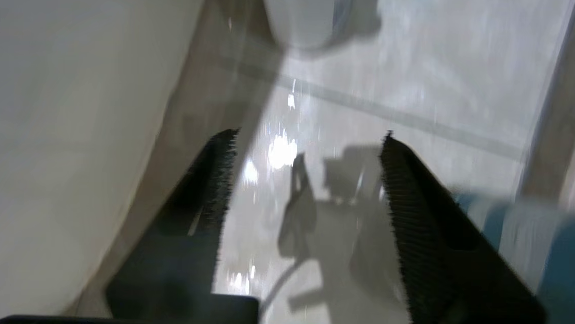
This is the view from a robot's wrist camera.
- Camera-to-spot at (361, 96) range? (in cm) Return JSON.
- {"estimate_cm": 30.0}
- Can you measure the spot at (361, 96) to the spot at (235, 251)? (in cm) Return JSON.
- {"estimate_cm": 18.4}
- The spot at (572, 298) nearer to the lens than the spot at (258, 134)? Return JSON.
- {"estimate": true}
